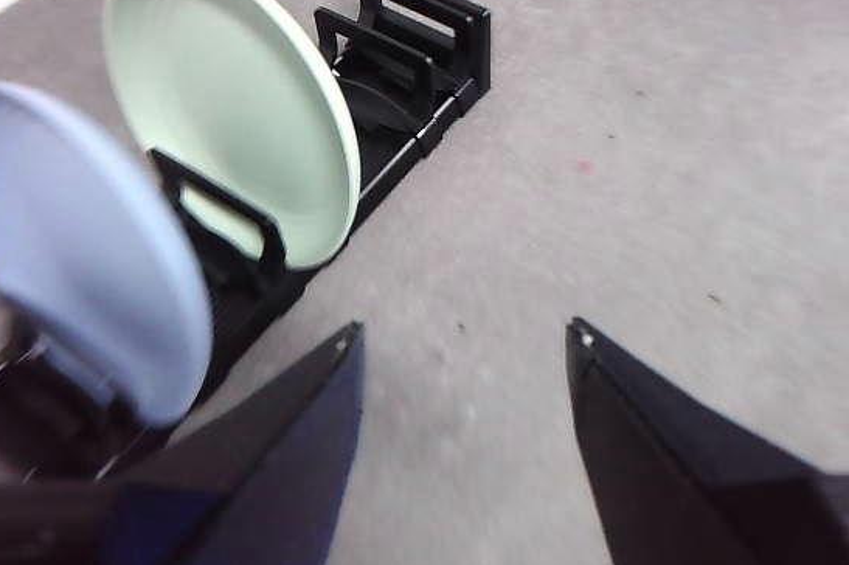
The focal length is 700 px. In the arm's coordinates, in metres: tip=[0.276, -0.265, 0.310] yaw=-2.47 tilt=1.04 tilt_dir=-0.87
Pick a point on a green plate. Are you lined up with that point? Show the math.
Green plate: pixel (228, 100)
Where the gripper would land, going straight down: below the image
Offset right in the image ≈ -0.156 m
Offset up in the image ≈ 0.267 m
Image right, in the arm's axes = (cos(yaw), sin(yaw)) = (cos(-2.47), sin(-2.47)) = (-0.783, -0.622)
Image up, in the arm's axes = (-sin(yaw), cos(yaw)) = (0.622, -0.783)
Move = offset right · image right + offset up · image up = -0.156 · (-0.783, -0.622) + 0.267 · (0.622, -0.783) = (0.288, -0.112) m
Target = tip + move = (0.276, -0.265) + (0.288, -0.112) = (0.564, -0.377) m
Distance to move = √(0.288² + (-0.112)²) = 0.309 m
Lined up (within 0.02 m)? 0.309 ≥ 0.02, so no
